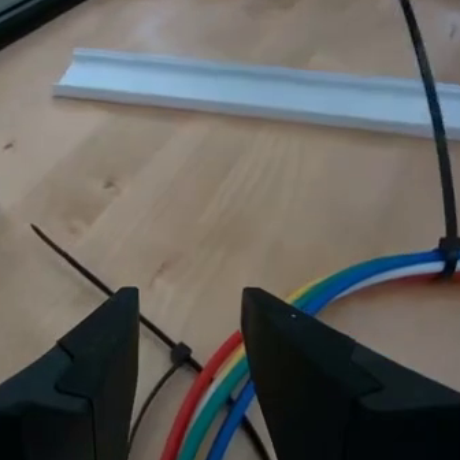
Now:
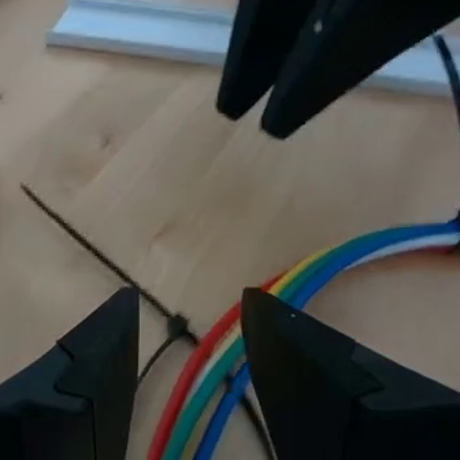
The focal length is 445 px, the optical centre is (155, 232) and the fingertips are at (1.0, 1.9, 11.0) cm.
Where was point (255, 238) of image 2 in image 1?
[251, 271]
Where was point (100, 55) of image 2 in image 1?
[102, 105]
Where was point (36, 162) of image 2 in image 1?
[44, 204]
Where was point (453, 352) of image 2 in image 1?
[446, 372]
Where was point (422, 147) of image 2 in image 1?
[403, 183]
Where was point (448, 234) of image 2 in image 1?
[431, 263]
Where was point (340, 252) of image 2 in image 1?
[330, 282]
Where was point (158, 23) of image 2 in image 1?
[156, 76]
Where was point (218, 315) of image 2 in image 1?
[219, 343]
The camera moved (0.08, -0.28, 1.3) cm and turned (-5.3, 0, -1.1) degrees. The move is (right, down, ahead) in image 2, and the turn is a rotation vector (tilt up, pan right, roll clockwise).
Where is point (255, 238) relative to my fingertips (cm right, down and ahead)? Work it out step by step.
Match in image 1: (251, 271)
Lens distortion: small
With the camera's turn undone = (251, 271) rotated by (5.3, 0, 1.1) degrees = (250, 232)
Parallax in y = 232 - 238 = -6 px, too small to triangulate
Depth by eye ≈ 18.7 cm
Right of the camera = (x - centre x) * depth / focal length = (255 - 155) * 18.7 / 445 = 4.2 cm
Down from the camera = (y - centre y) * depth / focal length = (238 - 232) * 18.7 / 445 = 0.3 cm
From the fingertips = (right, down, depth) - fingertips = (4.2, 0.3, 18.7) - (1.0, 1.9, 11.0) = (3.2, -1.6, 7.7) cm
Between the fingers? no
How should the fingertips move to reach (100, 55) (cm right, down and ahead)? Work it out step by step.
Match in image 1: (102, 105)
Lens distortion: small
With the camera's turn undone = (102, 105) rotated by (5.3, 0, 1.1) degrees = (103, 58)
Parallax in x = 103 - 100 = 3 px, too small to triangulate
Depth by eye ≈ 27.3 cm
Right of the camera = (x - centre x) * depth / focal length = (100 - 155) * 27.3 / 445 = -3.4 cm
Down from the camera = (y - centre y) * depth / focal length = (55 - 232) * 27.3 / 445 = -10.9 cm
From the fingertips = (right, down, depth) - fingertips = (-3.4, -10.9, 27.3) - (1.0, 1.9, 11.0) = (-4.4, -12.8, 16.3) cm
Between the fingers? no
